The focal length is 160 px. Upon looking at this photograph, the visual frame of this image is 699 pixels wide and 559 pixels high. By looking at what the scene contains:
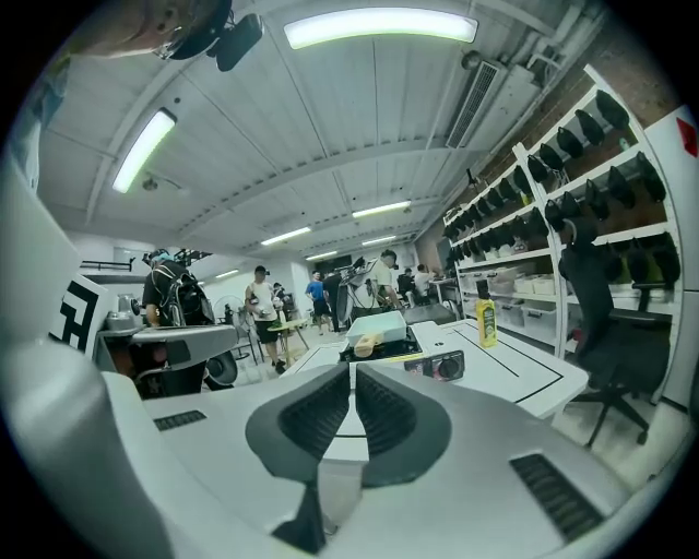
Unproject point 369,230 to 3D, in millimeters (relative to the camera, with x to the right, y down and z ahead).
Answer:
(565, -1607, 5283)

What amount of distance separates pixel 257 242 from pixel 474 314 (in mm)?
6000

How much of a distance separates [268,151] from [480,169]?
11.571ft

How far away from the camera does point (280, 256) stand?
17.446 ft

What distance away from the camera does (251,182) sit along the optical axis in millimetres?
2258

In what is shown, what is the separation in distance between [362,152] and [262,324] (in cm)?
318.3

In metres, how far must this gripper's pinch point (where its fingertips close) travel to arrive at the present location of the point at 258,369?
3.589

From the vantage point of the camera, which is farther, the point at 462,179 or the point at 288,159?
the point at 462,179

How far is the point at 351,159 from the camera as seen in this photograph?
2.116 metres

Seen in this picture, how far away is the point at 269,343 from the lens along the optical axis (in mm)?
2538

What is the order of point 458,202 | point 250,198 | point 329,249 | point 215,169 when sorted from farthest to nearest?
point 329,249, point 458,202, point 250,198, point 215,169

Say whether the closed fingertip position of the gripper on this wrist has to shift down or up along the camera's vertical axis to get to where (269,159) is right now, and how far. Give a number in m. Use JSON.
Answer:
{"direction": "up", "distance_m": 1.780}

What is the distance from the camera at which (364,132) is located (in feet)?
5.894

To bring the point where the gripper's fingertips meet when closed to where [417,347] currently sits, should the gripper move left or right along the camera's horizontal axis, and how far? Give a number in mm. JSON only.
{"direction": "right", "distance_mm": 179}

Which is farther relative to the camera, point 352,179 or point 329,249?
point 329,249

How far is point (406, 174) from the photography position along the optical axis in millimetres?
2923

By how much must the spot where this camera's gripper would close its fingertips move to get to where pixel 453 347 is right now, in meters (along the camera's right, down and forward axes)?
(0.259, 0.117, 0.248)

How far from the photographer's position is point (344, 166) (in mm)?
2196

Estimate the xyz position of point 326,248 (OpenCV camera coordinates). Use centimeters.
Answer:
(-86.8, -101.9, 527.6)

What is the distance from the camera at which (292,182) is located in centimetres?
230.7

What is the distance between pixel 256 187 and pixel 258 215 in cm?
109.1

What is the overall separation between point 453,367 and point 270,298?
117.63 inches

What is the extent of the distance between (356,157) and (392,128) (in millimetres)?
668

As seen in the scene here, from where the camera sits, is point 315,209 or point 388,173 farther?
point 315,209

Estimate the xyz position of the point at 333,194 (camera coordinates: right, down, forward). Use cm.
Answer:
(-40.5, -181.5, 328.0)

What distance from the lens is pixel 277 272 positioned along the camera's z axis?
17.402 feet

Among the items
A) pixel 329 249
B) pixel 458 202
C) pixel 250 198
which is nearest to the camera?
pixel 250 198
